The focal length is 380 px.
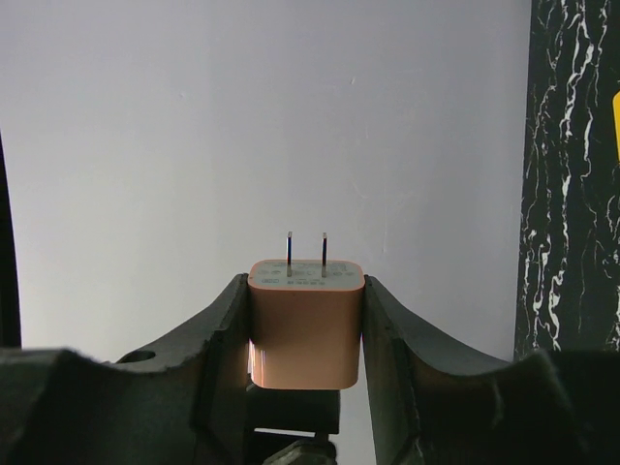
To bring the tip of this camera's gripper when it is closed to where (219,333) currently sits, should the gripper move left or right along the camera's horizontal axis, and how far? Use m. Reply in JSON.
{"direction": "left", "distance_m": 0.021}

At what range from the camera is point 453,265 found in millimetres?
694

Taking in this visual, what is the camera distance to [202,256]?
2.315 ft

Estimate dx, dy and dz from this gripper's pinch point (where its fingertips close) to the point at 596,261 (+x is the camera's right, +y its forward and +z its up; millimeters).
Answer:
(338, 297, -10)

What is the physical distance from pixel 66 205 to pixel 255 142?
14.82 inches

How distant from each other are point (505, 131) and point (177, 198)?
23.57 inches

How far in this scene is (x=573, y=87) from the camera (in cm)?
49.1

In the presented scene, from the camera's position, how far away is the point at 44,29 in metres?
0.675

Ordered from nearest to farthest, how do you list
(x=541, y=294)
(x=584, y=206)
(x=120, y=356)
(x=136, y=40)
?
(x=584, y=206) → (x=541, y=294) → (x=136, y=40) → (x=120, y=356)

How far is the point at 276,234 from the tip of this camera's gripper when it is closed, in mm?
553

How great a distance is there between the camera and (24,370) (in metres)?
0.034

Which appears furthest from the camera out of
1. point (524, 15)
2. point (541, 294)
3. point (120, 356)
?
point (120, 356)

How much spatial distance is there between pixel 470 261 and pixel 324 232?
273 millimetres

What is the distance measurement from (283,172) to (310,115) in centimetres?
11.2

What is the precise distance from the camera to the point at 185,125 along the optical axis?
2.238 feet

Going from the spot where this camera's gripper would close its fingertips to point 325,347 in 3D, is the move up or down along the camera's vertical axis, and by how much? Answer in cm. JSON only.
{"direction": "down", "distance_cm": 2.0}

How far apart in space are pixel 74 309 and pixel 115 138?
0.338 m

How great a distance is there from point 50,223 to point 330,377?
2.506 feet

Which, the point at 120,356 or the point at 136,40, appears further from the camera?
the point at 120,356

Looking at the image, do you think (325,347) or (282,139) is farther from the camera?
(282,139)

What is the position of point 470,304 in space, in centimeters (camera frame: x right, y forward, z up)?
(29.0, 70.1, -12.6)

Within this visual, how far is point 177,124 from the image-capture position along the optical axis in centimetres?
68.2

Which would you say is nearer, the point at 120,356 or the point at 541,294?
the point at 541,294

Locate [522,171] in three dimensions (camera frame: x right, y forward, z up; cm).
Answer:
(34.5, 62.2, 10.7)

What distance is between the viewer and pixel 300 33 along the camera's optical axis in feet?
2.164

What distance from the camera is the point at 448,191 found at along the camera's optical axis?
0.681 meters

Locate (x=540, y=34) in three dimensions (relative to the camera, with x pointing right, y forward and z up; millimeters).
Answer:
(341, 566, 305)
